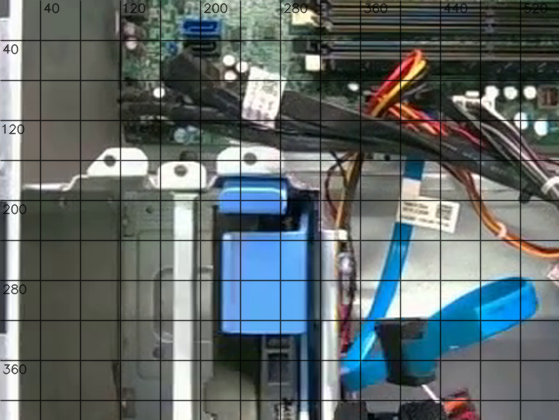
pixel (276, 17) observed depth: 311 mm
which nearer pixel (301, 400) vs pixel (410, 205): pixel (301, 400)
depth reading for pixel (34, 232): 235 mm
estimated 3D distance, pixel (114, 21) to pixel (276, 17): 73 mm
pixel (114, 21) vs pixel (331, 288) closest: pixel (331, 288)
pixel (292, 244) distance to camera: 175 mm
